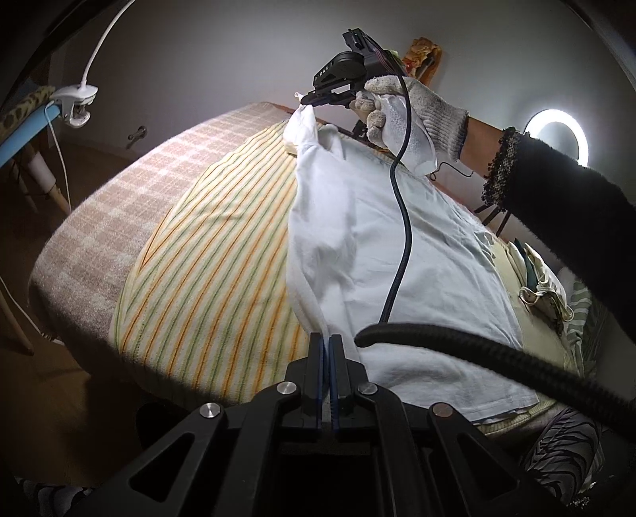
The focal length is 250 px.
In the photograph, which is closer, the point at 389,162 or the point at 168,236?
the point at 168,236

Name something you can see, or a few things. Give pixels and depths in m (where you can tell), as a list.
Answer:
- checked blanket [119, 215]: 0.157 m
- black cable [407, 230]
- white T-shirt [433, 255]: 0.299 m
- striped towel [215, 275]: 0.164 m

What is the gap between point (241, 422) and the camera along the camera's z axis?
6.3 centimetres

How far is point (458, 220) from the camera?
43.1cm

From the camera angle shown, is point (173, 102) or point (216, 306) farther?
point (173, 102)

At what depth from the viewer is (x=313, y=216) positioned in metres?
0.236

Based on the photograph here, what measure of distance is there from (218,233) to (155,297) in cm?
7.7

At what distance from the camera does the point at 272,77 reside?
46.0cm

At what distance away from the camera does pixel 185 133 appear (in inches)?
10.62

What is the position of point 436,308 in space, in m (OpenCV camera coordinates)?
(0.120, 0.037, 0.232)

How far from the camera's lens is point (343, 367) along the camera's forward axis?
88 millimetres

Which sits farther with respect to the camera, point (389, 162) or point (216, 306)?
point (389, 162)

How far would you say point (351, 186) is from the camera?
30.1 cm

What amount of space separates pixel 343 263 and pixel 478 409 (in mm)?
198

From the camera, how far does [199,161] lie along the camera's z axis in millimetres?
239

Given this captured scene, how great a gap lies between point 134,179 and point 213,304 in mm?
177

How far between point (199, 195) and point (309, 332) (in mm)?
162

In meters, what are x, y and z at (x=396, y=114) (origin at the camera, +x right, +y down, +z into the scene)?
(0.079, -0.166, 0.206)
